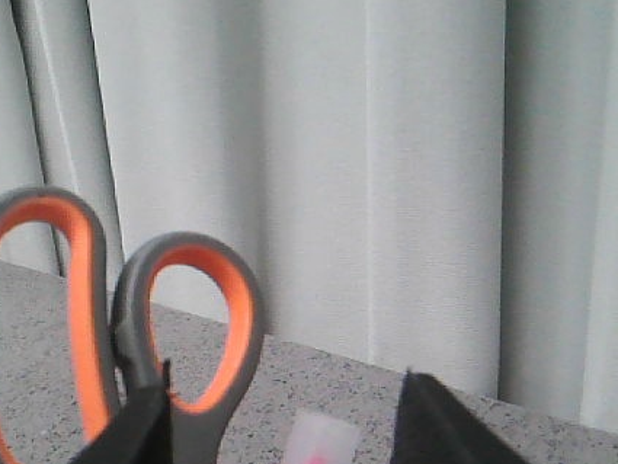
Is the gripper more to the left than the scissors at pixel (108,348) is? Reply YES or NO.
NO.
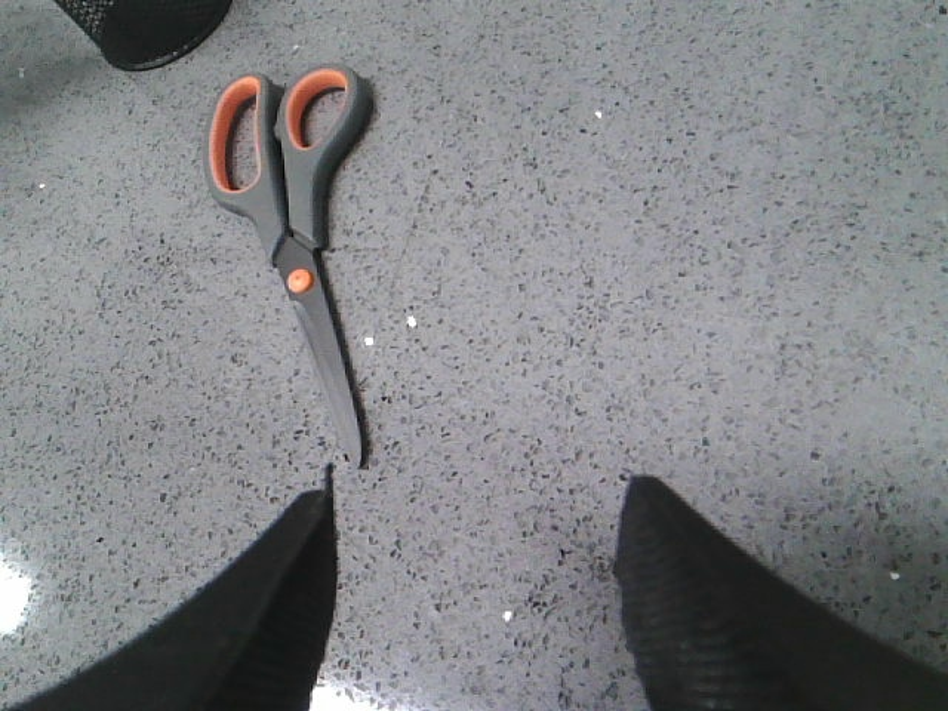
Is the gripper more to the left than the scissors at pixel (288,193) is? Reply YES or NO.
NO.
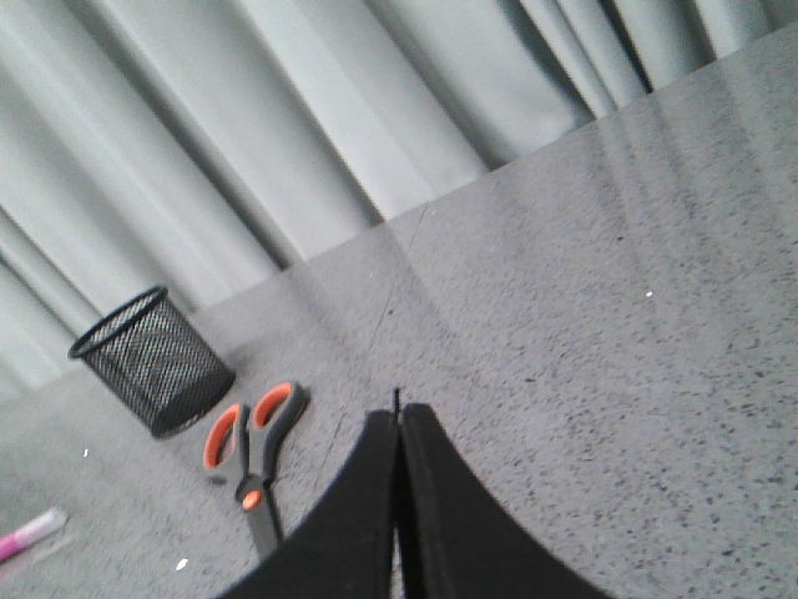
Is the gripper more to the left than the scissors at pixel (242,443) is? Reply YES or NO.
NO.
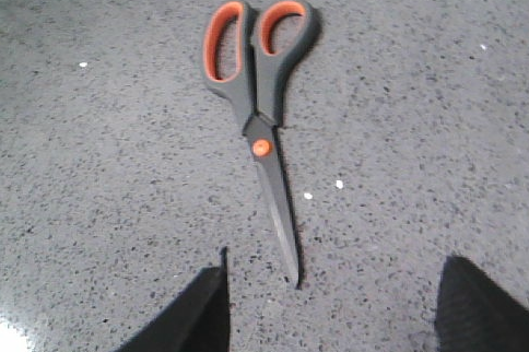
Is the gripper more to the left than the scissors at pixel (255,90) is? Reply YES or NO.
NO.
